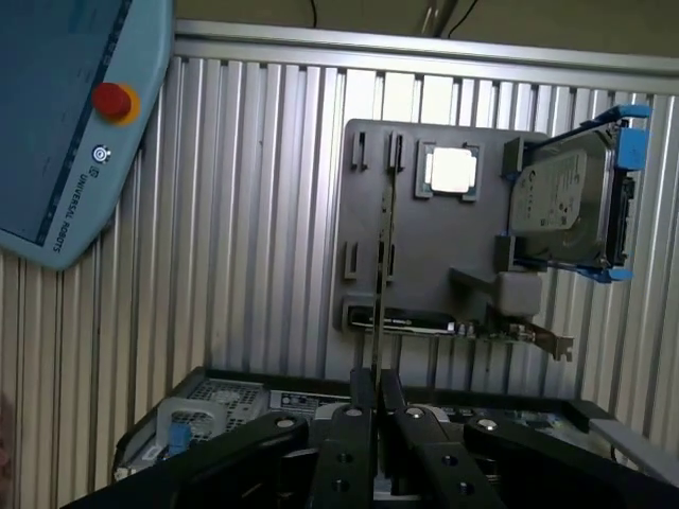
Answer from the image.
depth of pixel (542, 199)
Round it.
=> about 14 in
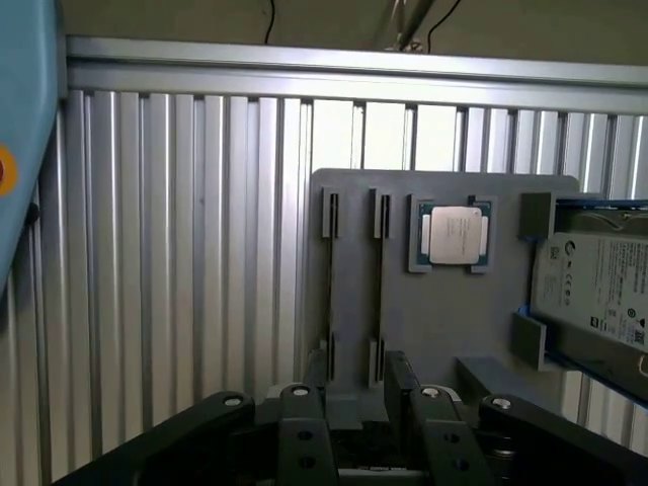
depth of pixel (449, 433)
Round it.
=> about 3 in
